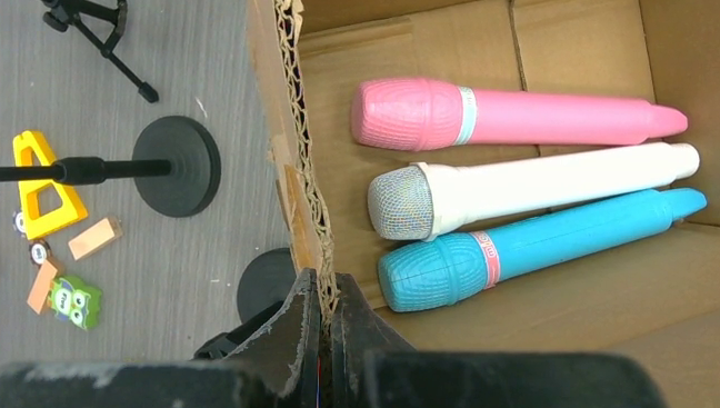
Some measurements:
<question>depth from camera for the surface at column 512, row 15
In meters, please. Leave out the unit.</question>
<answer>0.329</answer>
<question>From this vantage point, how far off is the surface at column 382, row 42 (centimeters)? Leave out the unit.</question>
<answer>30.8</answer>
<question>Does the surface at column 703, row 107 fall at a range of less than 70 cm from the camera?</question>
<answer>yes</answer>
